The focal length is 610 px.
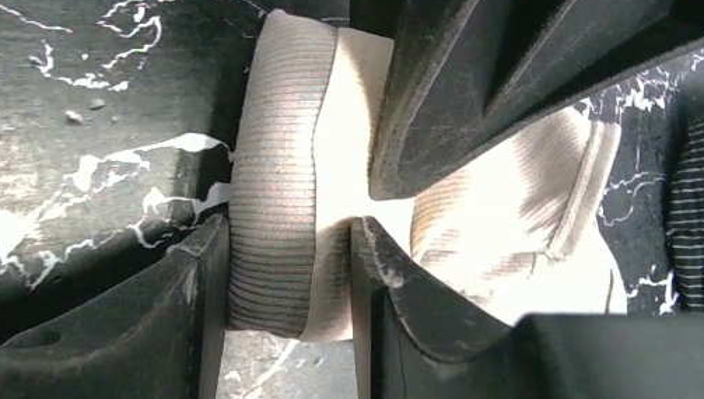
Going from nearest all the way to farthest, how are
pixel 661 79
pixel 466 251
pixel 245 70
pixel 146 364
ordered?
pixel 146 364 < pixel 245 70 < pixel 466 251 < pixel 661 79

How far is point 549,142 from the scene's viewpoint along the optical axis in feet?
0.635

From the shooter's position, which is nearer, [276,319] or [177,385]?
[177,385]

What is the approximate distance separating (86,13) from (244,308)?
0.254ft

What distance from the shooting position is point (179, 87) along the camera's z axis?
0.148 metres

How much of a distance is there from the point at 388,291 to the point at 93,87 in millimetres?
85

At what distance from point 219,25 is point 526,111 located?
0.264ft

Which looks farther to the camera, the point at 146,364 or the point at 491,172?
the point at 491,172

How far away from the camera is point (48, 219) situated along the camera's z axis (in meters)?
0.127

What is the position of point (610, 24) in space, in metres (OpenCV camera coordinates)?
(0.054, -0.036, 0.126)

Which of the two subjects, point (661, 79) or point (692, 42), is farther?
point (661, 79)

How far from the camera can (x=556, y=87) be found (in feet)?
0.452

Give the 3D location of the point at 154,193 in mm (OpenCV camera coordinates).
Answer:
(-47, -1, 143)

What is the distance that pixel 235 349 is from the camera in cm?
15.6

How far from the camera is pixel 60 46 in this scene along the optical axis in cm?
12.9

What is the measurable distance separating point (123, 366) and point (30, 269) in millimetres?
71

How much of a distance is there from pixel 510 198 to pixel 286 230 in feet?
0.261

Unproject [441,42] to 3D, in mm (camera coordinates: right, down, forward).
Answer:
(16, -29, 110)

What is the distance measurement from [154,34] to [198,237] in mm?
54

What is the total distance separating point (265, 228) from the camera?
0.458 feet

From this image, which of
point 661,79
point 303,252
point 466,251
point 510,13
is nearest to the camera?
point 510,13

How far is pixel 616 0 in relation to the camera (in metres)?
0.121

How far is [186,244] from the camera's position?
0.393 feet
